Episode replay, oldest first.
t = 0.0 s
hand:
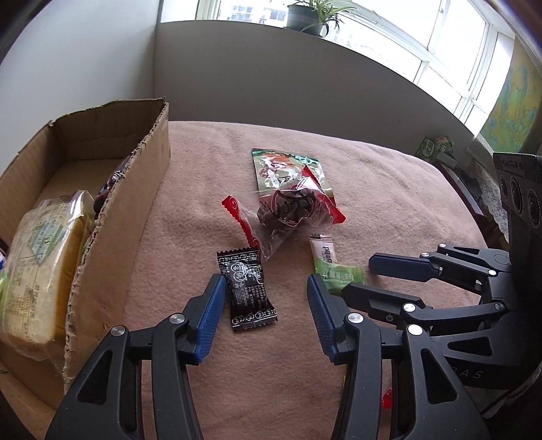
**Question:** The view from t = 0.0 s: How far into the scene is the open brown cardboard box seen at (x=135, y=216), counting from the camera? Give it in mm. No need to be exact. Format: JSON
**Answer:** {"answer_mm": 112}

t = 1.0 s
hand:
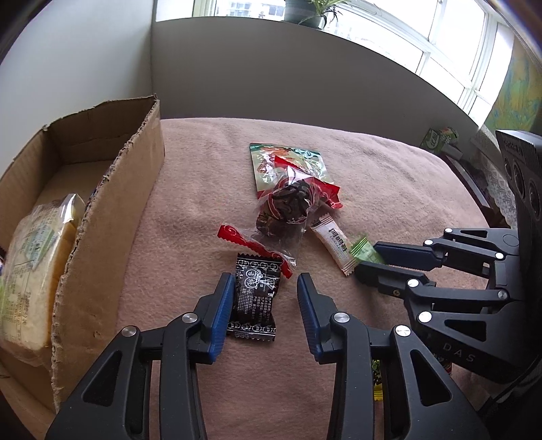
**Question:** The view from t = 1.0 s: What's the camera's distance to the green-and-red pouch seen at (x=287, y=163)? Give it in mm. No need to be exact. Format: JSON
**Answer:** {"answer_mm": 156}

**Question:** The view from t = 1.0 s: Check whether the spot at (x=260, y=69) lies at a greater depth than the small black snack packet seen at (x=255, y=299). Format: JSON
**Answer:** {"answer": true}

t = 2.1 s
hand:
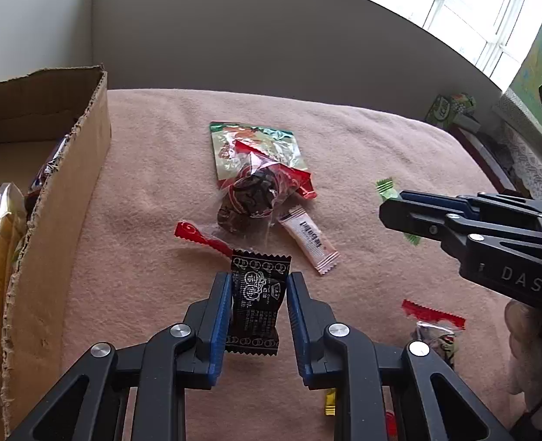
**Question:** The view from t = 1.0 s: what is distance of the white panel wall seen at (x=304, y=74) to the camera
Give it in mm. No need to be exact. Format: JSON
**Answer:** {"answer_mm": 523}

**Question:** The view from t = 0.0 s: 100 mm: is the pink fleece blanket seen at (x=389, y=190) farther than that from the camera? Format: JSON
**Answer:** {"answer": true}

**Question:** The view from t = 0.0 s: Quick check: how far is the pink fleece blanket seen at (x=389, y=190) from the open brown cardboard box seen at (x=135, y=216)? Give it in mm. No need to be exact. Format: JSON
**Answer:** {"answer_mm": 280}

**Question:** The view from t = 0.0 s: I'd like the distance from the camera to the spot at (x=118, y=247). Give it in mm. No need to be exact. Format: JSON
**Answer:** {"answer_mm": 88}

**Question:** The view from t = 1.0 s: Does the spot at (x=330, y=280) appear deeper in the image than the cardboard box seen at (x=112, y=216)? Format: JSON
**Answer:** {"answer": true}

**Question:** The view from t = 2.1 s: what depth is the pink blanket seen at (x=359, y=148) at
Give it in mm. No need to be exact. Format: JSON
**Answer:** {"answer_mm": 273}

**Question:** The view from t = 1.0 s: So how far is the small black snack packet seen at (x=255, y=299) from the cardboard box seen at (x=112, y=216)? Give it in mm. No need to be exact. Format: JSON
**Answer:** {"answer_mm": 90}

